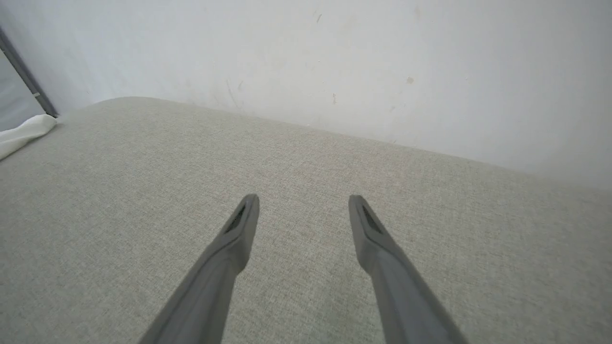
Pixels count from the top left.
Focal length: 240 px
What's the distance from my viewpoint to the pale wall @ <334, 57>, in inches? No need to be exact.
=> Estimated at 15 in.
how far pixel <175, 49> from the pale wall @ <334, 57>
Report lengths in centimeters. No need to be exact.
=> 42 cm
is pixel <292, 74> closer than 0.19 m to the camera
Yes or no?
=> no
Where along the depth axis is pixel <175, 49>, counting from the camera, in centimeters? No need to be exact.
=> 57 cm, roughly.
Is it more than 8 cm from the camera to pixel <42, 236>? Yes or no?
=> yes
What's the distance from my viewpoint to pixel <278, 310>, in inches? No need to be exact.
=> Close to 5 in.
